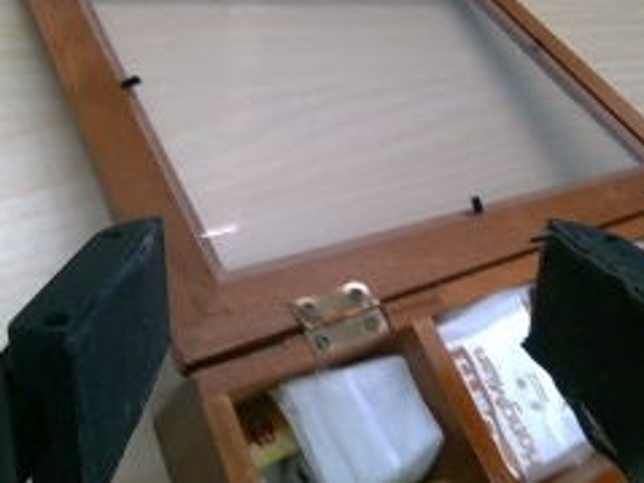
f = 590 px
**Question:** Which is farther from the spot the photo was taken from, the spot at pixel (249, 36) or the brass hinge @ (340, 314)?
(A) the brass hinge @ (340, 314)
(B) the spot at pixel (249, 36)
**Answer:** B

**Question:** Depth estimate for the spot at pixel (260, 470), please.
(A) 6 inches
(B) 3 inches
**Answer:** A

**Question:** am i right that the spot at pixel (311, 333) is further from camera than the spot at pixel (9, 125)
(A) No
(B) Yes
**Answer:** A

**Question:** The spot at pixel (489, 398): less than 10 inches from camera?
(A) Yes
(B) No
**Answer:** A

